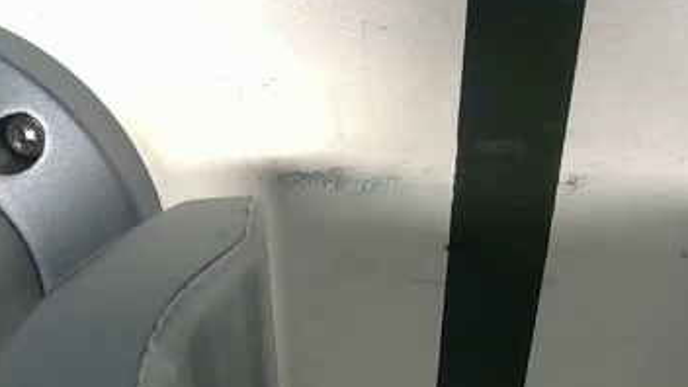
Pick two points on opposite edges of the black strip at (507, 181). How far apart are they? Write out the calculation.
Physical size ≈ 2.0 cm
Endpoints: (456, 173), (557, 189)
Apparent size = √((557 - 456)² + (189 - 173)²) = 102 px
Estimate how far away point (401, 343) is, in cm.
18.1
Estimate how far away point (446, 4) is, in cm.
13.9
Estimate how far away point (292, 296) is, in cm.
18.2
